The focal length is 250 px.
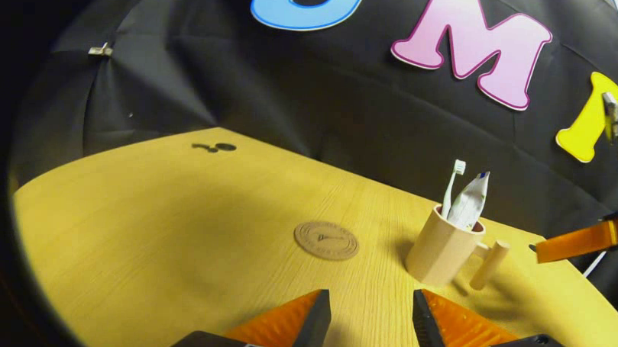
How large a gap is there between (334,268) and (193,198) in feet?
0.75

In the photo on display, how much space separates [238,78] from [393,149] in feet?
1.52

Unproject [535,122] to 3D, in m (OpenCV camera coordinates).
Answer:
(0.536, -0.159, 0.394)

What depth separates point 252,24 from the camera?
0.52m

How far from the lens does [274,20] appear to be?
0.49 meters

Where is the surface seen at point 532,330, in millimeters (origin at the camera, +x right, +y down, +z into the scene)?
(268, 240, 150)

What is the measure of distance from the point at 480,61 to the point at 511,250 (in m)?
0.50

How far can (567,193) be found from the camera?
0.41 meters

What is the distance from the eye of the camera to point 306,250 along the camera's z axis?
29.2cm

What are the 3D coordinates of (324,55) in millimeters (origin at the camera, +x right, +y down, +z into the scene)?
(17, -310, 508)

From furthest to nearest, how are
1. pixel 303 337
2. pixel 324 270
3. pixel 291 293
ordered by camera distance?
pixel 324 270 > pixel 291 293 > pixel 303 337

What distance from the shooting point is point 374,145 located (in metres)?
0.57

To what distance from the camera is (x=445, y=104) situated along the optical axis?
1.524ft

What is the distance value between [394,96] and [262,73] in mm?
337

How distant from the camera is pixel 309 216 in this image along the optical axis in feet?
1.23

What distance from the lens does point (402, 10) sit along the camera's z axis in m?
0.40

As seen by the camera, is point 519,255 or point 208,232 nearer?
point 208,232

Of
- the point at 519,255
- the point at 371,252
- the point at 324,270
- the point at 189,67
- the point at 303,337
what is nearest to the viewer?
the point at 303,337

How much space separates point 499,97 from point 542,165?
10.08 inches

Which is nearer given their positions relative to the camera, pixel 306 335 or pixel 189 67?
pixel 306 335

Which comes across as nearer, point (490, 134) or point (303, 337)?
point (303, 337)

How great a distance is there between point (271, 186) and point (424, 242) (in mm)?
283

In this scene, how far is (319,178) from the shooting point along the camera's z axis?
0.54 metres
